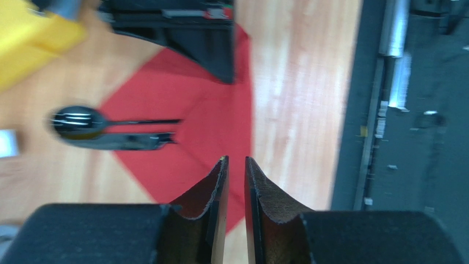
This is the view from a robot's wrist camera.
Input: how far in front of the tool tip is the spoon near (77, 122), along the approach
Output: Around 8.5 centimeters to go.
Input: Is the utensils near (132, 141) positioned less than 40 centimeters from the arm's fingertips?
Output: yep
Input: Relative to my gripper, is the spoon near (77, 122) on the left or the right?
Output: The spoon near (77, 122)? left.
